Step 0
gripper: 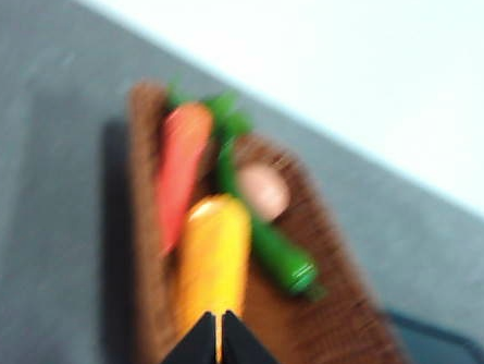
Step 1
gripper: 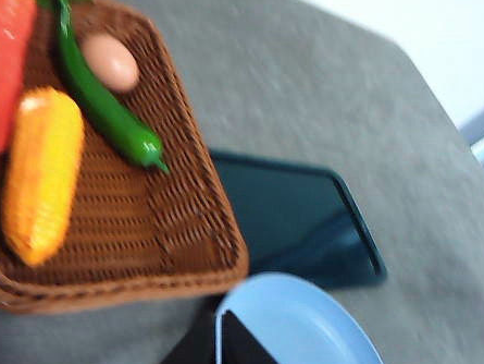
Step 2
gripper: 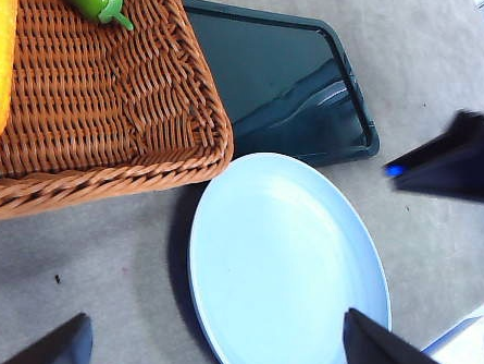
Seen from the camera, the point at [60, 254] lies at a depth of 28.3 cm.
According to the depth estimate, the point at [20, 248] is 27.0 cm from the camera.
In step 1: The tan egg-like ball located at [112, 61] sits 43.7 cm from the camera.
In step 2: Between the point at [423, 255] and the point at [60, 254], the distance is 39.1 cm.
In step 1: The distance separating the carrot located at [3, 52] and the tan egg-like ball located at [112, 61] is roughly 10.0 cm.
